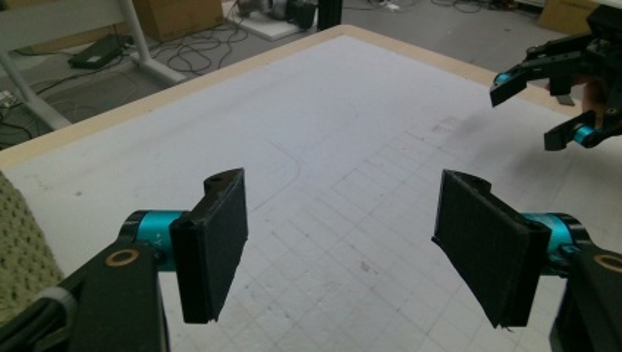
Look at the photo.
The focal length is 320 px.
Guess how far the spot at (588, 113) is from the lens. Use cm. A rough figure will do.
About 28 cm.

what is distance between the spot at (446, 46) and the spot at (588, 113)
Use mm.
About 2261 mm.

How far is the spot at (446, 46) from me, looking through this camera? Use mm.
About 2239 mm.

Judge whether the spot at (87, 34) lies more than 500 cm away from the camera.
Nope.

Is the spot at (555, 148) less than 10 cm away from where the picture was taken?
Nope.

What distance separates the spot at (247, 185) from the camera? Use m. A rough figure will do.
About 0.32 m.

